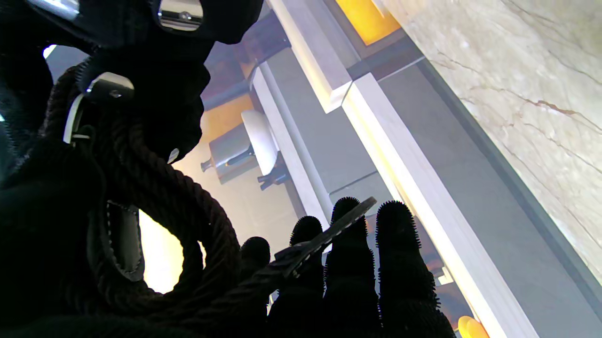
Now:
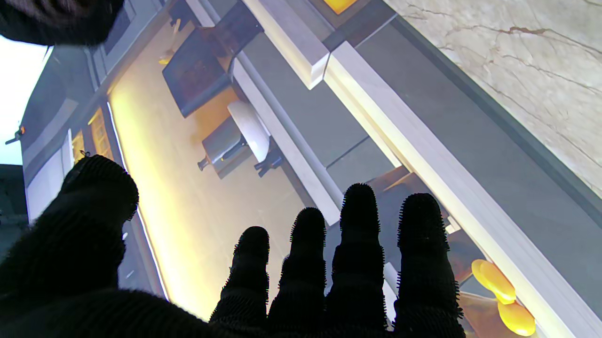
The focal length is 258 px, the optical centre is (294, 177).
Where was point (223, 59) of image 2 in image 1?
[246, 65]
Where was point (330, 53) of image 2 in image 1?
[352, 82]
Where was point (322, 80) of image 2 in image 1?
[340, 107]
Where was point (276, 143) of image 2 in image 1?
[284, 159]
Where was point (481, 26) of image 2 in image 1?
[509, 91]
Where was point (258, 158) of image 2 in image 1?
[263, 171]
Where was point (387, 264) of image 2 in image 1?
hidden
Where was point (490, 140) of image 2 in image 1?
[496, 198]
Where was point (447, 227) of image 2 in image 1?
[440, 277]
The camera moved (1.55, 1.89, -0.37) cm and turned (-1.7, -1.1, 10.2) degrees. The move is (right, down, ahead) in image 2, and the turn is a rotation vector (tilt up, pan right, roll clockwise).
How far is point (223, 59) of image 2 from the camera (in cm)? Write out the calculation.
In image 1: (246, 65)
Lens distortion: small
Corrected for the turn = (246, 65) rotated by (1.7, 1.1, -10.2) degrees = (231, 66)
Parallax in x = 231 - 223 = 8 px, too small to triangulate
Depth ~ 54.3 cm
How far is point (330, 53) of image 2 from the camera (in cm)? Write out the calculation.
In image 1: (352, 82)
Lens distortion: small
Corrected for the turn = (352, 82) rotated by (1.7, 1.1, -10.2) degrees = (339, 63)
Parallax in y = 63 - 53 = 10 px
Pixels from centre = 63 - 177 = -114 px
Depth = (focal length * move down - pixels from centre * move ahead) / parallax = (258 * 1.89 - (-114) * (-0.37)) / 10 = (487.62 - 42.18) / 10 = 445.44 / 10 = 44.5 cm
